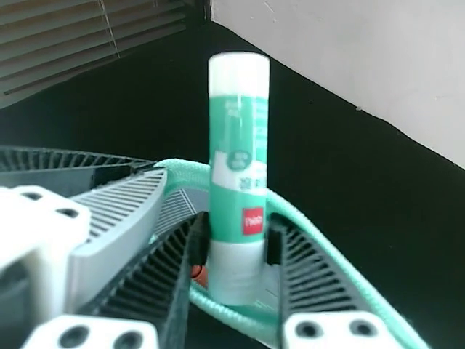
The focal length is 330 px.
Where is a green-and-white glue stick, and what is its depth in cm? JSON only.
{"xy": [237, 74], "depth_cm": 10.6}
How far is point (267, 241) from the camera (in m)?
0.12
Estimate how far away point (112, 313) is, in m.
0.08
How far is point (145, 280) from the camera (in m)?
0.09
